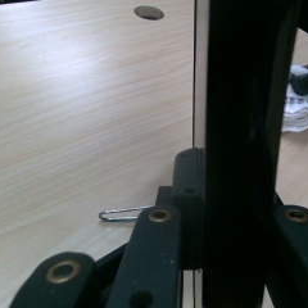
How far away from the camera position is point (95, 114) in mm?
299

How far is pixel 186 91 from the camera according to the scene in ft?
1.11

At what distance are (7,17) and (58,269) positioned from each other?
0.43 meters

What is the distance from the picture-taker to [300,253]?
0.186 feet

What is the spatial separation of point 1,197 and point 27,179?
0.02 metres

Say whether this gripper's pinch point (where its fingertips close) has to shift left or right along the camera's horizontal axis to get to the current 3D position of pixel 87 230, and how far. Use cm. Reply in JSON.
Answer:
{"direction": "left", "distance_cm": 7.3}

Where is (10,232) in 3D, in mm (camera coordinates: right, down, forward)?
(-103, 57, 214)

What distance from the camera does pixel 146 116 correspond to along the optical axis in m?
0.30

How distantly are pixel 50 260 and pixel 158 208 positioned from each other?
0.03 m

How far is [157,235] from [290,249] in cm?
3.1

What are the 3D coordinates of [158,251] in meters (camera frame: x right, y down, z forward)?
(0.001, 0.022, 0.061)

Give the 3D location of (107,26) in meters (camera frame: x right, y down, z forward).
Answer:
(-0.067, -0.186, 0.416)

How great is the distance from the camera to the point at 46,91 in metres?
0.31

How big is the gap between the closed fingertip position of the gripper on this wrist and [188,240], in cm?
3.9

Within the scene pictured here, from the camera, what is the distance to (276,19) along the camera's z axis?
4.7cm

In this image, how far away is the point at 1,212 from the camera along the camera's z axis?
0.22 m

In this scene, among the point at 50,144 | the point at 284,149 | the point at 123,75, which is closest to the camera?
the point at 50,144

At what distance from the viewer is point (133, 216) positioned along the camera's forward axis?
230 millimetres

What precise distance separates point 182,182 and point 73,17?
1.344 feet

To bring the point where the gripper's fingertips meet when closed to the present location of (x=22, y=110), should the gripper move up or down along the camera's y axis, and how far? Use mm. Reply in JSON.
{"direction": "up", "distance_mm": 50}

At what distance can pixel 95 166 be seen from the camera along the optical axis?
10.16 inches

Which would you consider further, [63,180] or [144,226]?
[63,180]

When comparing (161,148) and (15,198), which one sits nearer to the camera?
(15,198)

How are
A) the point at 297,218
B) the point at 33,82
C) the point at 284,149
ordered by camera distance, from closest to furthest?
1. the point at 297,218
2. the point at 284,149
3. the point at 33,82

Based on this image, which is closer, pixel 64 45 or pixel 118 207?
pixel 118 207

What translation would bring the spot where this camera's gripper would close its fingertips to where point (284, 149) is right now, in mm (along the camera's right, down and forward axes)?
(122, -12, 183)

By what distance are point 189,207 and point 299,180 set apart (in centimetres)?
23.3
